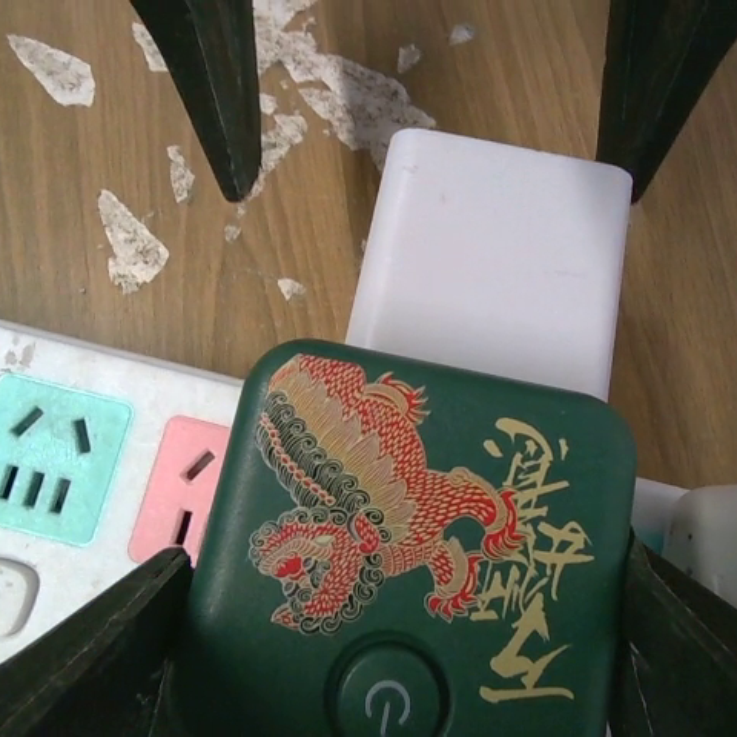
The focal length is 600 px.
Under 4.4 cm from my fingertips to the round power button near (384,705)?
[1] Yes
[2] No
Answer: [1] Yes
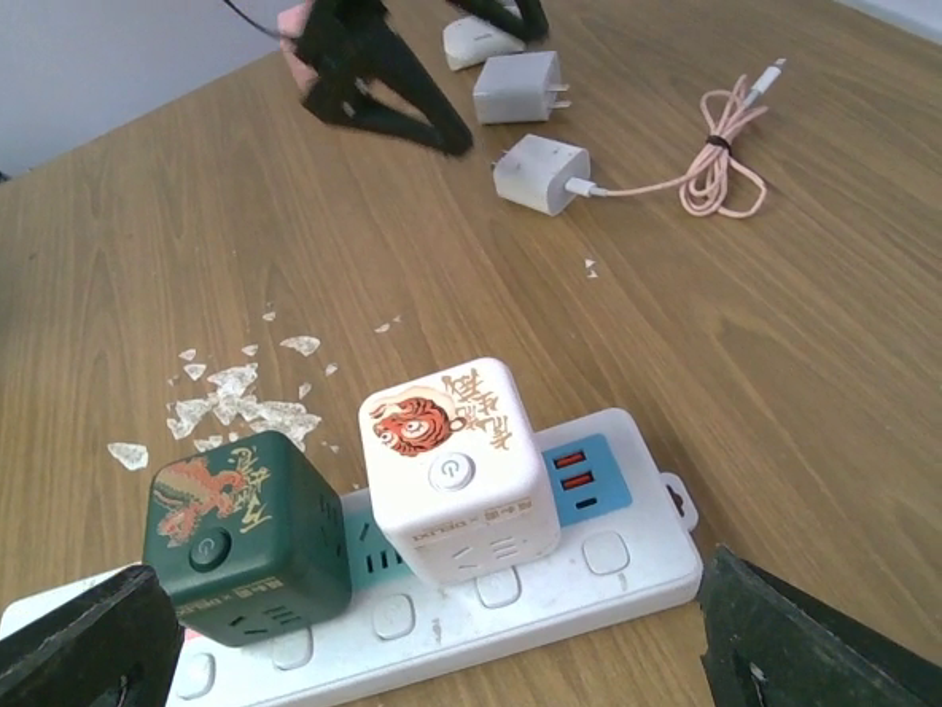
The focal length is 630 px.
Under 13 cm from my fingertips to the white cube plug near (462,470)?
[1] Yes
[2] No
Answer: [1] Yes
